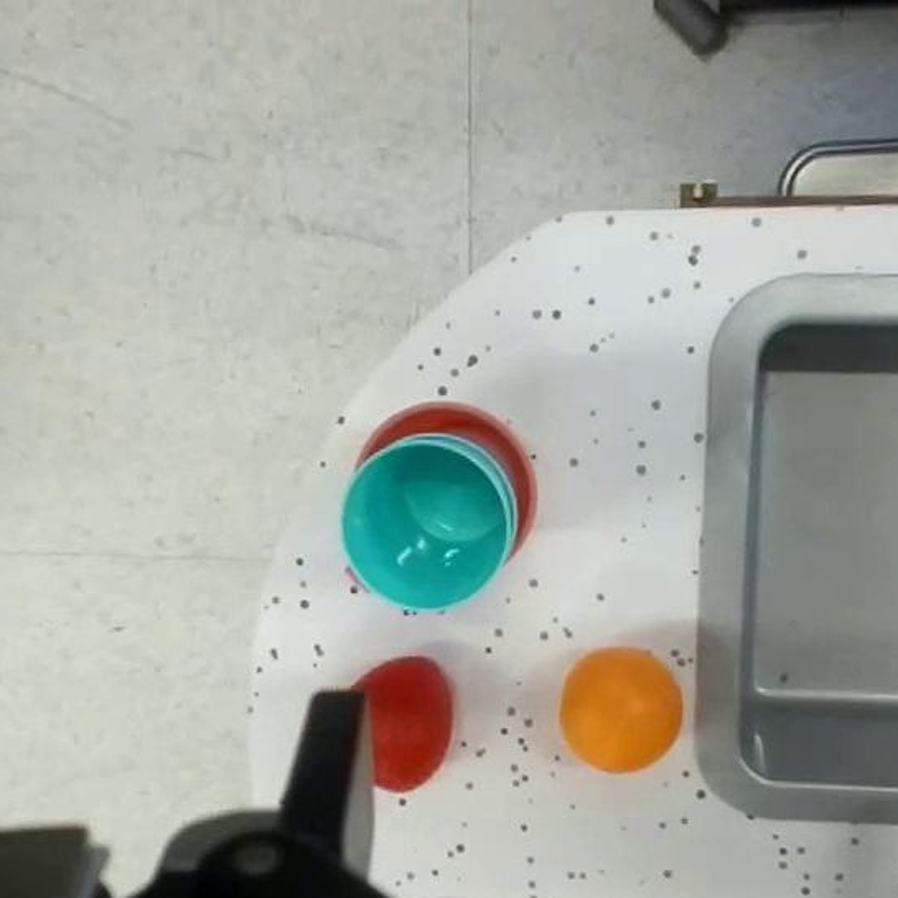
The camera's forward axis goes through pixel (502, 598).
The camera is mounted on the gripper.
Q1. position of the cups wrt camera, x right, y up, z forward, units mm?
A1. (-20, 21, 350)

